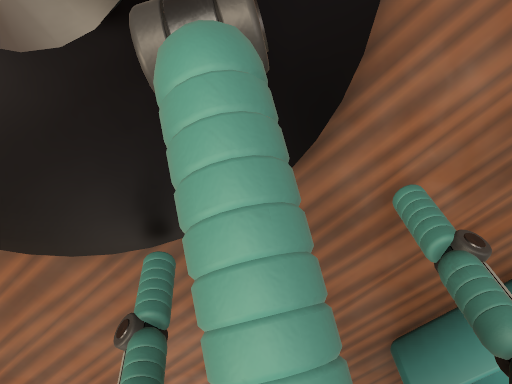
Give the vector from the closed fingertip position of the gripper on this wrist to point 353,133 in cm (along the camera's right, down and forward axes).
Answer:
(4.5, -1.9, 2.5)

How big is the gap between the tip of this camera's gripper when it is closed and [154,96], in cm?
5.5

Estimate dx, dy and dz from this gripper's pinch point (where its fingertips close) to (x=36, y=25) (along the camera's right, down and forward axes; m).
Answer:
(-0.059, -0.032, -0.074)

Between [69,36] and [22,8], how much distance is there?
0.52 inches

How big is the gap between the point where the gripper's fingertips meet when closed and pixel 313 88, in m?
0.04

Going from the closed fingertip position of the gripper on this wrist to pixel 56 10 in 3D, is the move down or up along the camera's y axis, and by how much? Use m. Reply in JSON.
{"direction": "up", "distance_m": 0.035}

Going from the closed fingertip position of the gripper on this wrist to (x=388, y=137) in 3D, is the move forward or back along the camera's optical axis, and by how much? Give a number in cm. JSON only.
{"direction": "forward", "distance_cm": 2.8}

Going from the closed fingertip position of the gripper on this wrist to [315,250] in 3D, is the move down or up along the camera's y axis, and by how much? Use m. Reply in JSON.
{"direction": "down", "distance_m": 0.045}

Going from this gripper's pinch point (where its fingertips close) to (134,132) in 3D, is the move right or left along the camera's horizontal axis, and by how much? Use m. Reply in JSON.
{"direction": "left", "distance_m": 0.051}

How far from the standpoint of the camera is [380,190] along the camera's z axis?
8.76 inches

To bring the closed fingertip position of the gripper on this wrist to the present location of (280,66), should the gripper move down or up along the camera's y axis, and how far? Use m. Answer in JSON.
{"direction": "up", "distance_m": 0.037}

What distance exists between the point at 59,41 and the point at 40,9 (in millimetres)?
11

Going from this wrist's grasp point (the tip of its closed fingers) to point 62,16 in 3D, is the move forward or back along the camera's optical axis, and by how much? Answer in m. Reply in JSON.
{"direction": "back", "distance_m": 0.074}

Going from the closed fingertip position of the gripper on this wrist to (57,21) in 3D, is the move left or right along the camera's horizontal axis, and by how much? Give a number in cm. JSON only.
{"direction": "left", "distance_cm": 5.4}

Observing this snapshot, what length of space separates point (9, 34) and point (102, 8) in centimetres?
2.5

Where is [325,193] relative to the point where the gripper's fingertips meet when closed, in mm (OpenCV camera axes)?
(35, 11, 45)

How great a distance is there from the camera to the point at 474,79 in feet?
0.62

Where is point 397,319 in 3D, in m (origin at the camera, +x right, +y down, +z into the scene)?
(0.102, 0.092, 0.292)

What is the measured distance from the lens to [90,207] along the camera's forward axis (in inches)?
6.99

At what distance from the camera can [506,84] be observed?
19.3cm
